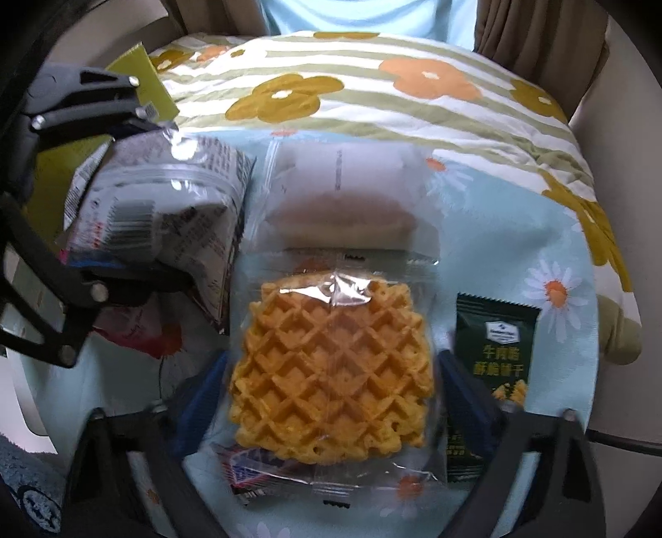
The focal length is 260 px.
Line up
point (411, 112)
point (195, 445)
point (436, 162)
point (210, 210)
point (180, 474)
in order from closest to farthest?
1. point (180, 474)
2. point (195, 445)
3. point (210, 210)
4. point (436, 162)
5. point (411, 112)

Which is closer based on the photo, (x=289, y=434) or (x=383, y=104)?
(x=289, y=434)

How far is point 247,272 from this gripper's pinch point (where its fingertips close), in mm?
63

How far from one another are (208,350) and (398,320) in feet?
0.331

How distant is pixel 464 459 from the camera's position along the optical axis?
0.286 ft

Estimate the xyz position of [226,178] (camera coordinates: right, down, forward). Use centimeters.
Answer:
(-4.8, -4.8, 10.3)

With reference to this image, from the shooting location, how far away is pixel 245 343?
95 mm

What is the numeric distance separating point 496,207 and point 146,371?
25.5cm

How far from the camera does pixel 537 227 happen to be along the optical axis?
0.130m

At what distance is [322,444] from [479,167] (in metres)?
0.407

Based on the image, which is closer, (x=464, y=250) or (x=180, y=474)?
(x=180, y=474)

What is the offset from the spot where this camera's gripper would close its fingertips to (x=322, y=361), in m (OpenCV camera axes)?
(-0.004, -0.008, -0.042)

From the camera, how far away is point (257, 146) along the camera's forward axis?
0.599 ft

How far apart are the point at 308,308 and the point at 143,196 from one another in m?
0.086

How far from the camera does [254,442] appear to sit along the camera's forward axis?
0.078 metres

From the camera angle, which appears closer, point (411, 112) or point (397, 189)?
point (397, 189)

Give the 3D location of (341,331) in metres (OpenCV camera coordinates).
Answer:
(0.004, 0.018, 0.092)

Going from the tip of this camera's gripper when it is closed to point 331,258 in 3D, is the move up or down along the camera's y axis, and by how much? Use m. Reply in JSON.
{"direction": "up", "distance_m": 0.049}

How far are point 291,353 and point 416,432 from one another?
5.6cm

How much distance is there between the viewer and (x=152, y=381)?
0.120 meters

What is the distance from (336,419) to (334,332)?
32 millimetres

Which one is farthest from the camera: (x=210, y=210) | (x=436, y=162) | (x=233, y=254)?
(x=436, y=162)

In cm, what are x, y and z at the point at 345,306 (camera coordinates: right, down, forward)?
(0.5, 0.9, 9.5)

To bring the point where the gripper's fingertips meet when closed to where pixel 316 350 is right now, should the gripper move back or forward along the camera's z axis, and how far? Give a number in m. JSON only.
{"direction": "back", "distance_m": 0.040}

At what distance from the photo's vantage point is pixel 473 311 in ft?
0.354

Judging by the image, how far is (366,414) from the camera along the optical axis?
0.078m

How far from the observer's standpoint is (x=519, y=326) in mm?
101
